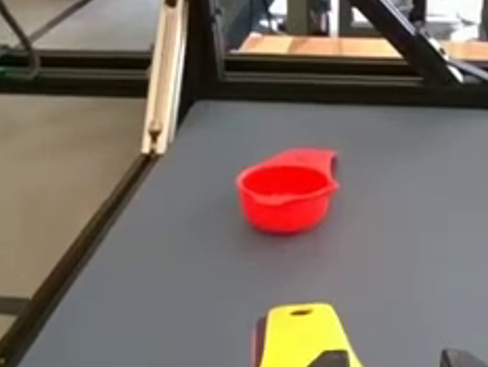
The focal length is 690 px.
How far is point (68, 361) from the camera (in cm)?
35.7
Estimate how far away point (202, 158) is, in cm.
53.8
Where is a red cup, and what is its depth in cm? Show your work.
Pixel: (287, 196)
Edge pixels: (237, 191), (336, 191)
Size in the image = 336 - 237 = 99 px
Actual size ≈ 6.2 cm
Depth = focal length × actual size / size in the image = 690 × 6.2 / 99 = 43.2 cm
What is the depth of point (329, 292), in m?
0.401
